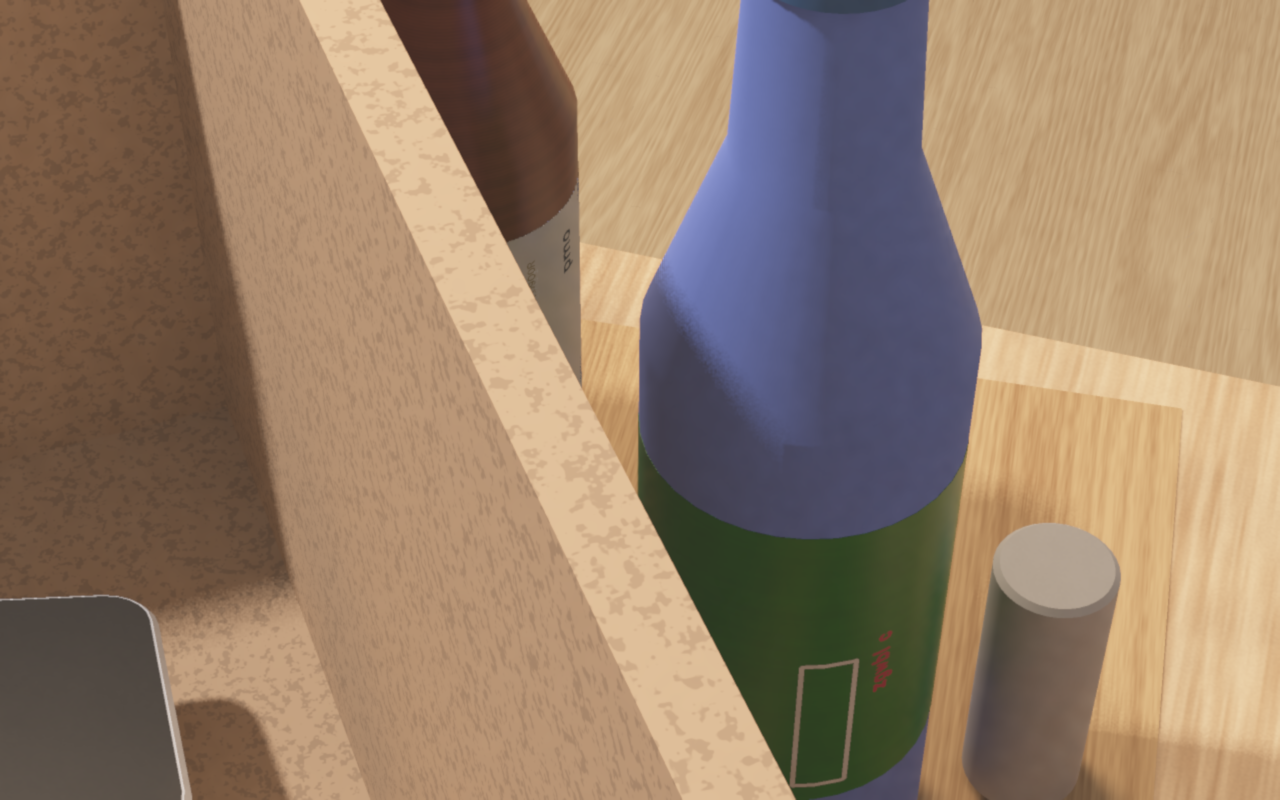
Q1. what is distance between the cylinder at x=1039, y=662 and the surface at x=590, y=741
Answer in a sentence.
A1. The surface at x=590, y=741 lies at a distance from the cylinder at x=1039, y=662 of about 8.5 in.

Q2. The cylinder at x=1039, y=662: more than 8.1 in from the lens or not? True or false?
A2. True.

Q3. Looking at this photo, would you say the surface at x=423, y=463 is nearer to the camera than the surface at x=36, y=671? True or false?
A3. True.

Q4. For the surface at x=590, y=741 and the surface at x=960, y=773, which is farther from the camera? Answer in a sentence.
A4. Comparing how far the surface at x=590, y=741 and the surface at x=960, y=773 are from the camera, the farther is the surface at x=960, y=773.

Q5. Which one is less deep in the scene, the surface at x=1086, y=595 or the surface at x=202, y=333? Answer in a sentence.
A5. Of the surface at x=1086, y=595 and the surface at x=202, y=333, the shallower in depth is the surface at x=1086, y=595.

Q6. How far away from the viewer does the surface at x=205, y=733 sit? Answer in a sentence.
A6. The surface at x=205, y=733 has a depth from the camera of 20.7 in.

